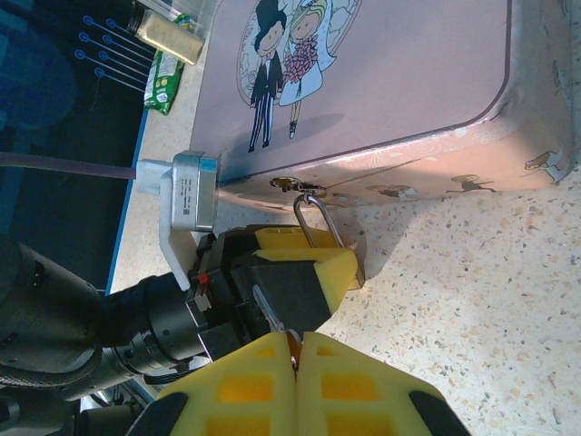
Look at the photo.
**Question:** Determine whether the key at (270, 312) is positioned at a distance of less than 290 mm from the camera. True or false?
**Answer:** True.

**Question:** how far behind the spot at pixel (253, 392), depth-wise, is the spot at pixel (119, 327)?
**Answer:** My estimate is 136 mm.

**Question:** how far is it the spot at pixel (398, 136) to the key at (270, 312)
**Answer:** Roughly 108 mm.

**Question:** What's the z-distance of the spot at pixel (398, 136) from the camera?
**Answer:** That's 141 mm.

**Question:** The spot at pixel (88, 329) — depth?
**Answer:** Its depth is about 193 mm.

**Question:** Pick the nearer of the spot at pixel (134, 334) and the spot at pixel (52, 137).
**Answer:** That would be the spot at pixel (134, 334).

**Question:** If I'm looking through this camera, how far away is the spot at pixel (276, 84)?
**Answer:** Roughly 214 mm.

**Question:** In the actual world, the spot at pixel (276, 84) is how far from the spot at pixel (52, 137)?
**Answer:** I get 635 mm.

